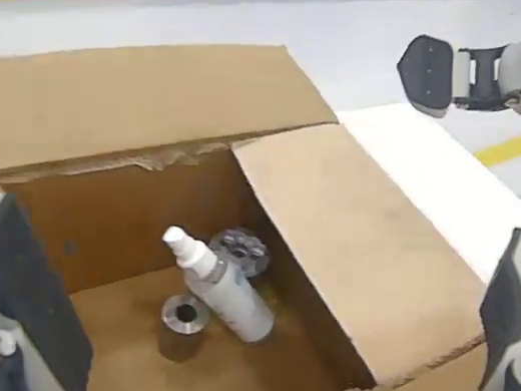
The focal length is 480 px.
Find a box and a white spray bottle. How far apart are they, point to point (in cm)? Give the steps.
Box: at (111, 146), depth ≈ 36.2 cm
White spray bottle: at (213, 279), depth ≈ 38.4 cm
Offset in the image plane ≈ 12.8 cm
Depth offset = 38.4 - 36.2 = 2.2 cm
Total distance = sqrt(offset in the image plane^2 + depth offset^2) = sqrt(12.8^2 + 2.2^2) = 13.0 cm
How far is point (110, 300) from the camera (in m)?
0.445
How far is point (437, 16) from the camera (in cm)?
325.4
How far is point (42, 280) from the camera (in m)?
0.102
